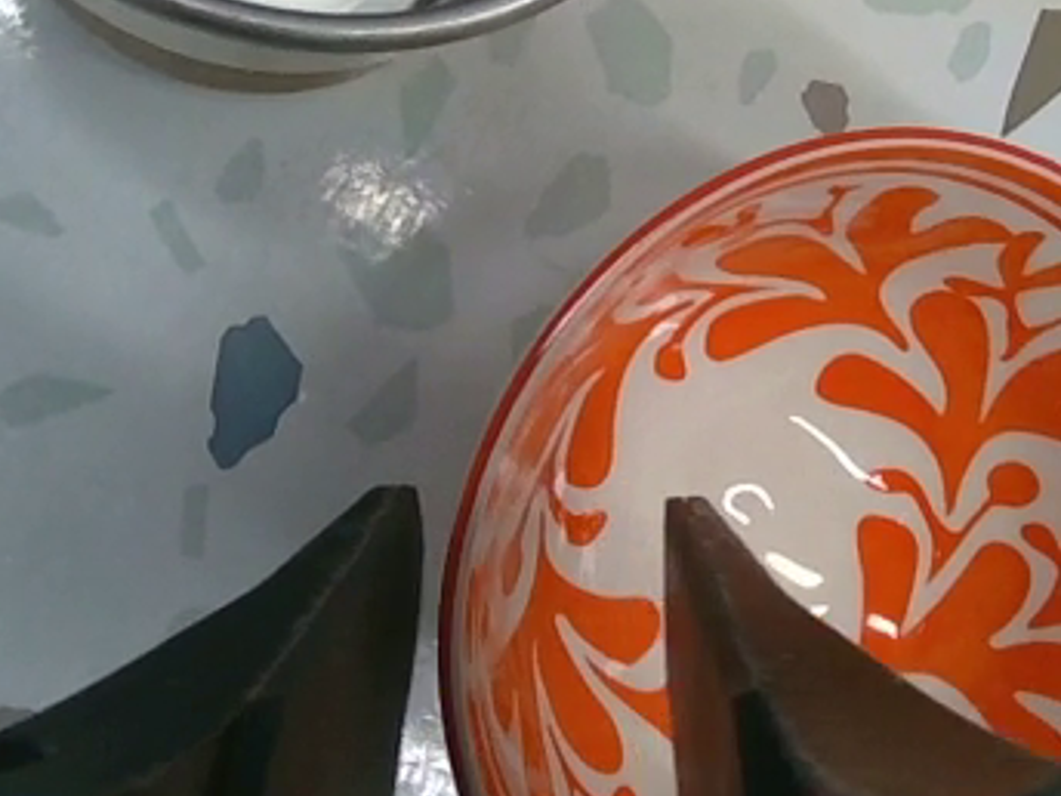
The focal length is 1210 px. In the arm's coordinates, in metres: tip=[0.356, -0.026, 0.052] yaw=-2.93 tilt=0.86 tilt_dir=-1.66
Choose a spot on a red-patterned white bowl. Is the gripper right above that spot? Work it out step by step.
Red-patterned white bowl: pixel (951, 393)
Spot straight below the gripper: (517, 512)
Gap right in the picture ~ 0.070 m
Gap up in the picture ~ 0.014 m
Picture right, in the arm's axes = (cos(yaw), sin(yaw)) = (cos(-2.93), sin(-2.93)) = (-0.978, -0.210)
Picture up, in the arm's axes = (-sin(yaw), cos(yaw)) = (0.210, -0.978)
Move = gap right * picture right + gap up * picture up = 0.070 * (-0.978, -0.210) + 0.014 * (0.210, -0.978) = (-0.066, -0.028) m
Goal = tip + move = (0.356, -0.026) + (-0.066, -0.028) = (0.290, -0.054) m
Distance to move = sqrt((-0.066)**2 + (-0.028)**2) = 0.072 m
Lined up (within 0.02 m)? 0.072 >= 0.02, so no
